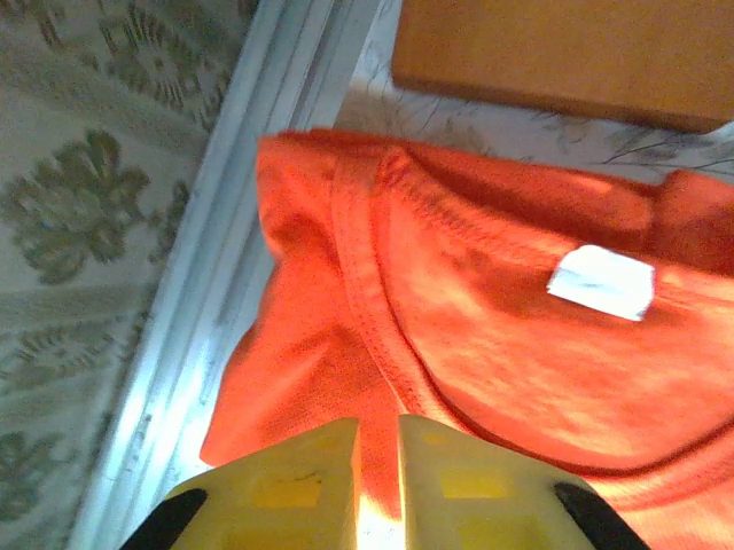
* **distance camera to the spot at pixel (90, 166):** 18.3 centimetres
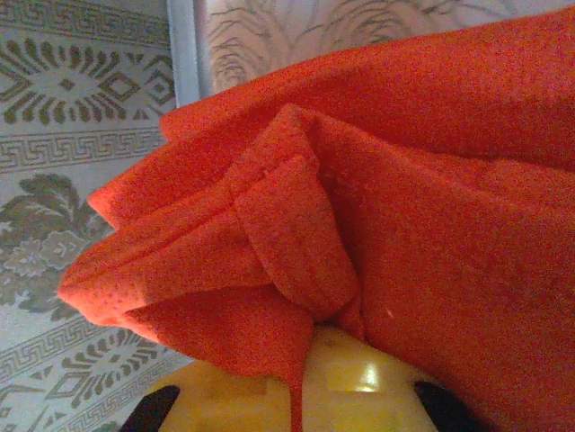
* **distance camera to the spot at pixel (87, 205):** 16.4 centimetres
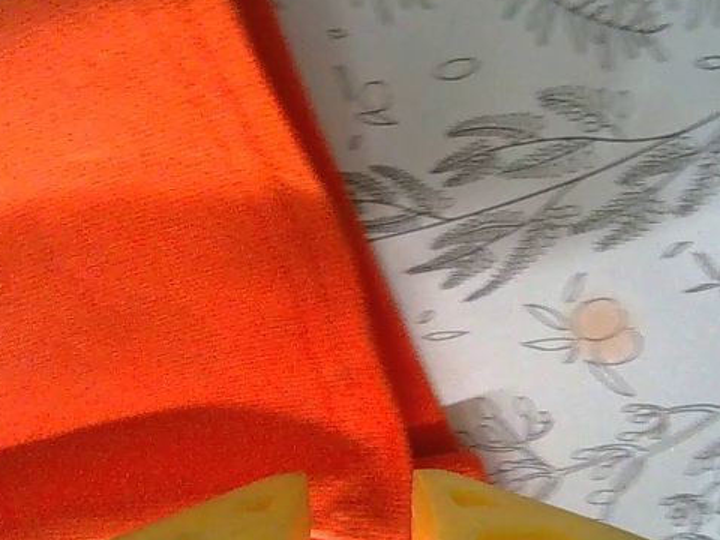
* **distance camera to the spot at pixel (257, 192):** 12.2 centimetres
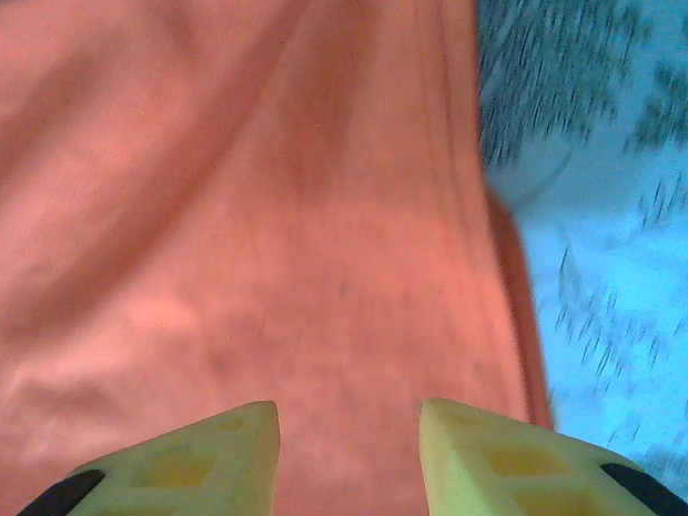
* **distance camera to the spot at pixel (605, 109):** 11.9 centimetres
